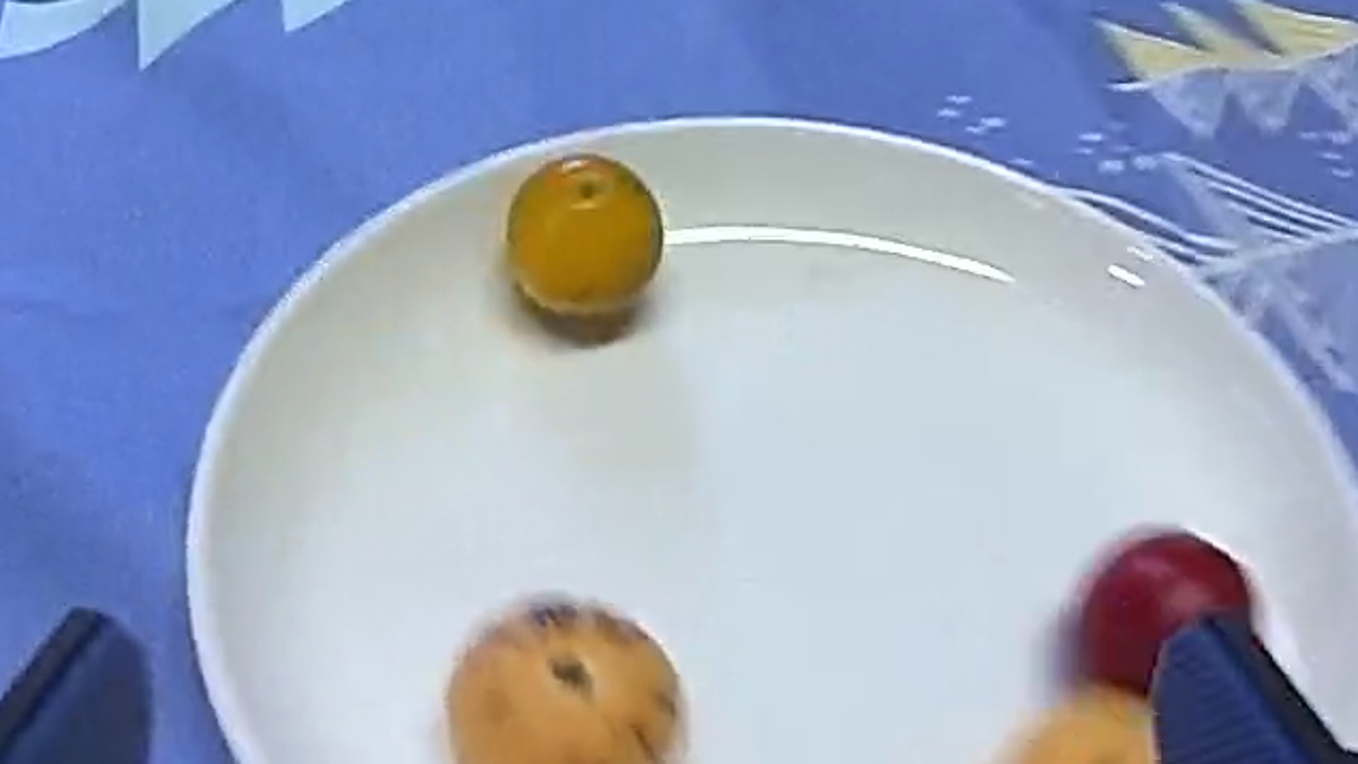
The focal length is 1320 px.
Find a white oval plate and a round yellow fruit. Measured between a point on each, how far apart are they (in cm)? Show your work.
White oval plate: at (890, 394), depth ~ 32.7 cm
Round yellow fruit: at (582, 221), depth ~ 31.8 cm
Offset across the image ~ 8.8 cm
Depth offset = 32.7 - 31.8 = 0.9 cm
Distance = sqrt(offset across the image**2 + depth offset**2) = sqrt(8.8**2 + 0.9**2) = 8.8 cm
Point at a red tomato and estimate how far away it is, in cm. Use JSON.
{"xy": [1153, 589], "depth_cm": 24.0}
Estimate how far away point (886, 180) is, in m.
0.356
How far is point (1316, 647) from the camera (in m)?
0.251
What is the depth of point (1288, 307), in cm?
36.9
